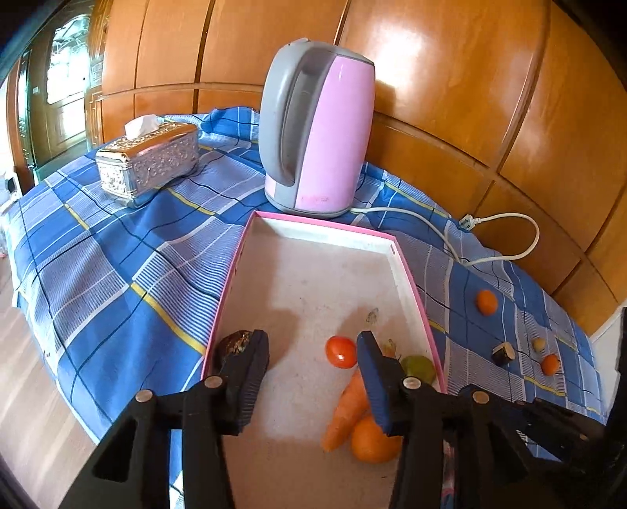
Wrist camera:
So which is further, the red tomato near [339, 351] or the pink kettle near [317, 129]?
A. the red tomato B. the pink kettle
B.
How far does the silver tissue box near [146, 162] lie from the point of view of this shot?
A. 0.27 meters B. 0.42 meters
A.
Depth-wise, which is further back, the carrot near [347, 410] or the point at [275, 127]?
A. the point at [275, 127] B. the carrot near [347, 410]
A.
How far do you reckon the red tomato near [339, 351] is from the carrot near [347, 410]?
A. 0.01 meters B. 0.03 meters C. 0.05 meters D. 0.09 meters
C.
